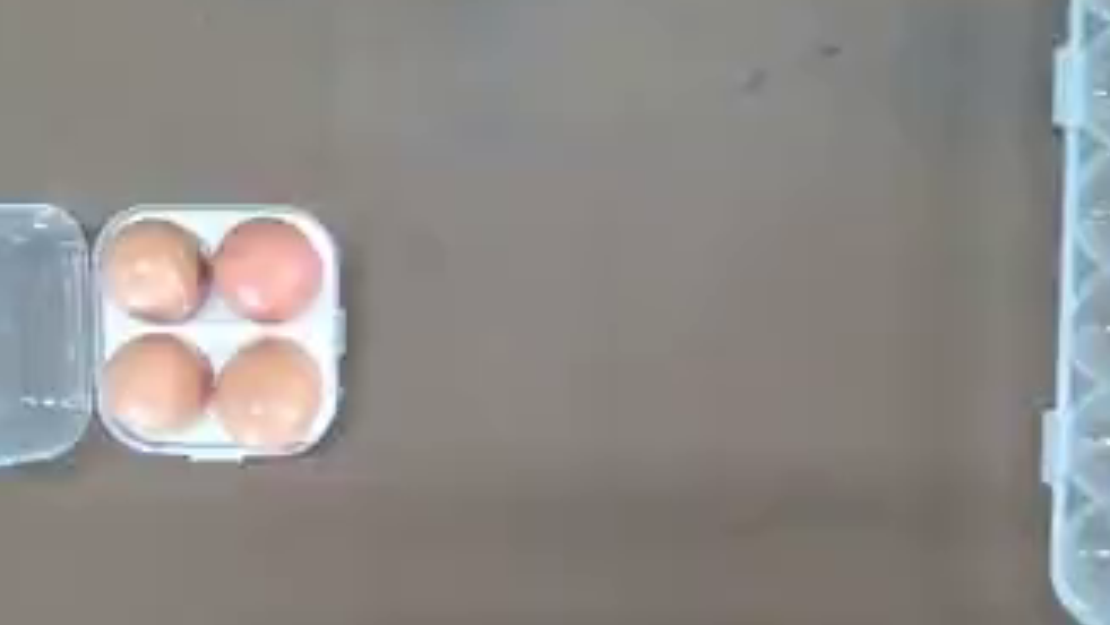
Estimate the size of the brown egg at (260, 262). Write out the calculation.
Physical size ≈ 4.2 cm
Edges: (231, 233), (306, 307)
Apparent size = √((306 - 231)² + (307 - 233)²) = 105 px
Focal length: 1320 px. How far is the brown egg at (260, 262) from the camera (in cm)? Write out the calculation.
Distance from the camera = focal length × physical size / apparent size = 1320 × 4.2 / 105 = 52.8 cm
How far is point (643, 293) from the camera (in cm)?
56.3
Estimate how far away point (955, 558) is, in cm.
56.9
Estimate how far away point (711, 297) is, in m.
0.56
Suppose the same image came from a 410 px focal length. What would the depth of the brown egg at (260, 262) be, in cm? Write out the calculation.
Distance from the camera = focal length × physical size / apparent size = 410 × 4.2 / 105 = 16.4 cm
